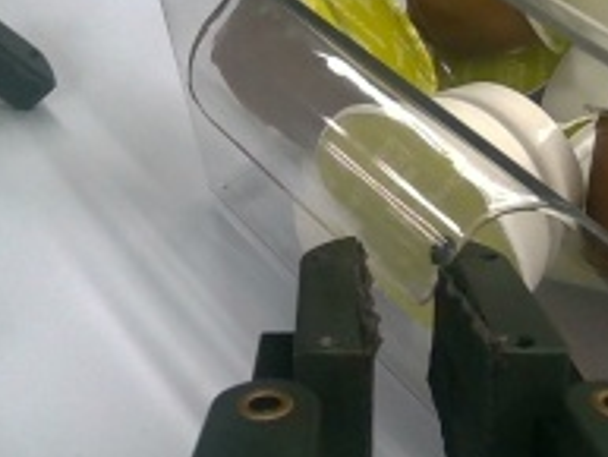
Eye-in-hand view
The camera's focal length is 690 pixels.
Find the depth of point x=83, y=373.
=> Around 192 millimeters.
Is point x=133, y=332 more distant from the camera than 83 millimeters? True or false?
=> true
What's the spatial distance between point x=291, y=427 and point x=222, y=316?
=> Somewhere around 137 millimeters.
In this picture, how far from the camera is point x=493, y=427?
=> The depth is 74 millimeters.
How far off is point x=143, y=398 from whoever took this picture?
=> Depth: 187 millimeters.
